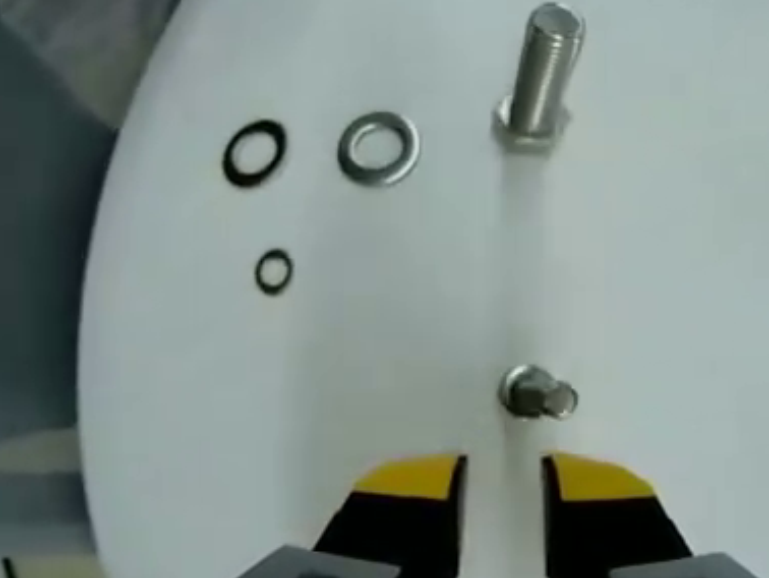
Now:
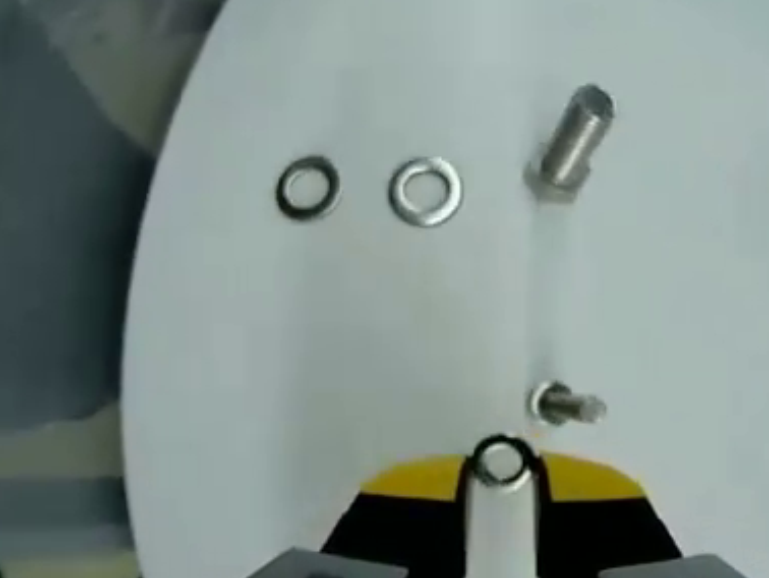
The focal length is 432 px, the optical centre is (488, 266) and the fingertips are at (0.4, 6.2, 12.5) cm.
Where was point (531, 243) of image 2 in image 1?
[500, 202]
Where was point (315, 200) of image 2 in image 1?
[263, 164]
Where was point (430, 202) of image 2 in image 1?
[385, 160]
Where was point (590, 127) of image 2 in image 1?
[556, 53]
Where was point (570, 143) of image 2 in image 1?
[537, 80]
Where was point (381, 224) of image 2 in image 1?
[332, 187]
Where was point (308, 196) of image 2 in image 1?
[255, 161]
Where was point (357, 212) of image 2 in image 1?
[306, 175]
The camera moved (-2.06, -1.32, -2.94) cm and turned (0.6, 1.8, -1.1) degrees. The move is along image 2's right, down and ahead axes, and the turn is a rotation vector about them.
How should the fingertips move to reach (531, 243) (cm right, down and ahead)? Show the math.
Same point in image 1: (500, 202)
Lens distortion: small
With the camera's turn undone = (500, 202) rotated by (-0.6, -1.8, 1.1) degrees = (488, 207)
Parallax in x = 488 - 531 = -43 px
Pixels from centre = 488 - 488 = 0 px
Depth = (focal length * move right - pixels from centre * move ahead) / parallax = (432 * (-2.06) - 0 * (-2.94)) / (-43) = (-889.92 - 0) / (-43) = -889.92 / (-43) = 20.7 cm
Right of the camera = (x - centre x) * depth / focal length = (531 - 488) * 20.7 / 432 = 2.1 cm
Down from the camera = (y - centre y) * depth / focal length = (243 - 266) * 20.7 / 432 = -1.1 cm
From the fingertips = (right, down, depth) - fingertips = (2.1, -1.1, 20.7) - (0.4, 6.2, 12.5) = (1.7, -7.3, 8.2) cm
Between the fingers? no
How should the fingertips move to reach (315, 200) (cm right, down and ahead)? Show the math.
Same point in image 1: (263, 164)
Lens distortion: too large to triangulate
Depth by eye ~ 19.9 cm
Right of the camera ~ -8.5 cm
Down from the camera ~ -3.3 cm
From the fingertips = (right, down, depth) - fingertips = (-8.5, -3.3, 19.9) - (0.4, 6.2, 12.5) = (-8.9, -9.5, 7.4) cm
Between the fingers? no
